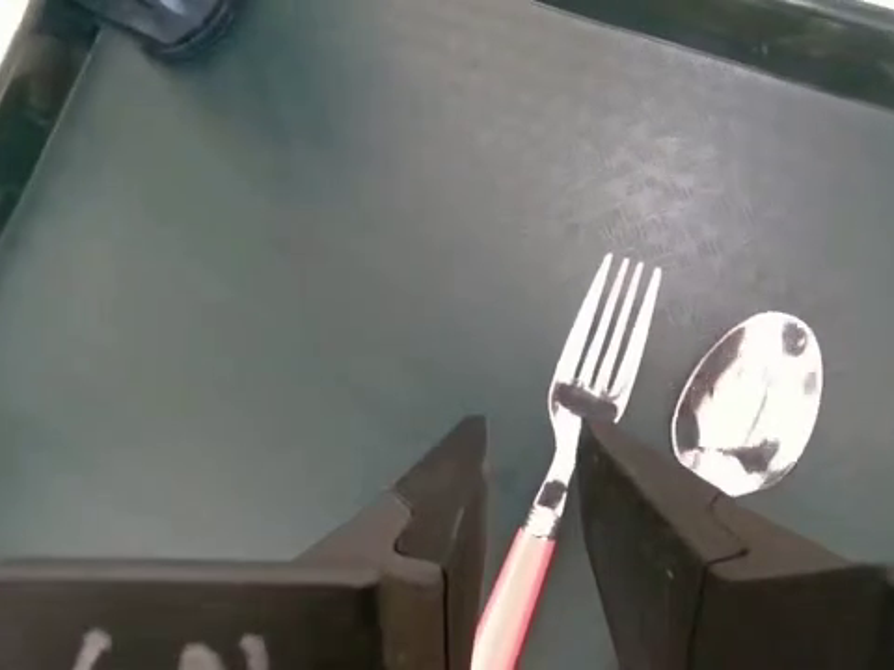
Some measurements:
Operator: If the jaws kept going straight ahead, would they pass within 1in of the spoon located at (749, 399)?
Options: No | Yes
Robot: No
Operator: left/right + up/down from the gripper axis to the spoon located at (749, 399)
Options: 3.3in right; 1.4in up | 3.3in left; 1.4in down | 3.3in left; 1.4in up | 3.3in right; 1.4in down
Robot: 3.3in right; 1.4in down
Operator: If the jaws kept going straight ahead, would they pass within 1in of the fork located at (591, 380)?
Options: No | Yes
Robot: No
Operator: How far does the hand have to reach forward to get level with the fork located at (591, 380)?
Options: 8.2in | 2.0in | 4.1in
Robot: 4.1in
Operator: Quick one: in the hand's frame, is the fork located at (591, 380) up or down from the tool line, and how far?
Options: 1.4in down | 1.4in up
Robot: 1.4in down
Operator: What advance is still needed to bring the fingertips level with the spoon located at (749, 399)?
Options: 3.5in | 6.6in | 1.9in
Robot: 3.5in
